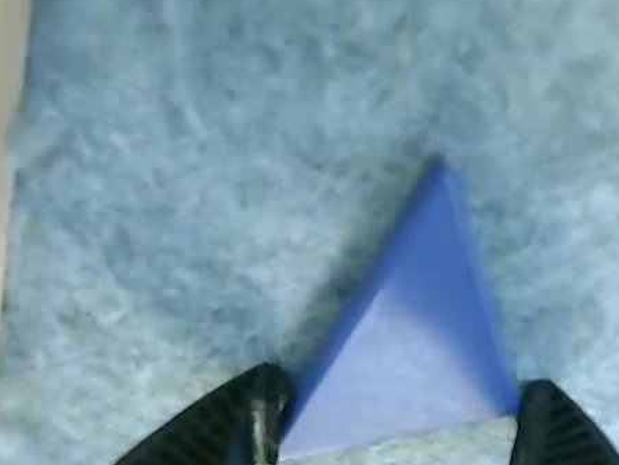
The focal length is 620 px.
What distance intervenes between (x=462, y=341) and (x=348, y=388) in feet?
0.07

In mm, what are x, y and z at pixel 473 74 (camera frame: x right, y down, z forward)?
(23, -22, 88)

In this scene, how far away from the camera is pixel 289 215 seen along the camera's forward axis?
103mm

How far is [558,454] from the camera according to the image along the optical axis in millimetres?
93

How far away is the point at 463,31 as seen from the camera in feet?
0.28

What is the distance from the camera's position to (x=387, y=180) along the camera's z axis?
3.82 inches

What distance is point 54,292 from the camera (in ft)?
0.39

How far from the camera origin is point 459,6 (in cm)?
8.4

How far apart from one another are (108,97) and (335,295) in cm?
4.8

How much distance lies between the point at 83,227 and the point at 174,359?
0.03 metres

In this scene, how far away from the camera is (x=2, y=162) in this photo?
10.1cm

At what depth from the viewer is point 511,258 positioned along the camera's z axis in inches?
3.96

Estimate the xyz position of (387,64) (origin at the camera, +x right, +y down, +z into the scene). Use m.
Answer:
(0.011, -0.023, 0.089)

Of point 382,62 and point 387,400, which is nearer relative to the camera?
point 382,62

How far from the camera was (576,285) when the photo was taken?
3.99 inches

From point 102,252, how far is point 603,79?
0.278 feet

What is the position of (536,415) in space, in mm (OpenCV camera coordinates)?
(38, 30, 101)

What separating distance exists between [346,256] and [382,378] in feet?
0.07

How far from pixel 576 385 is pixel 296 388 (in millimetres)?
51

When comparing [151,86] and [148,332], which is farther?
[148,332]

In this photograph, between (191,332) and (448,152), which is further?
(191,332)
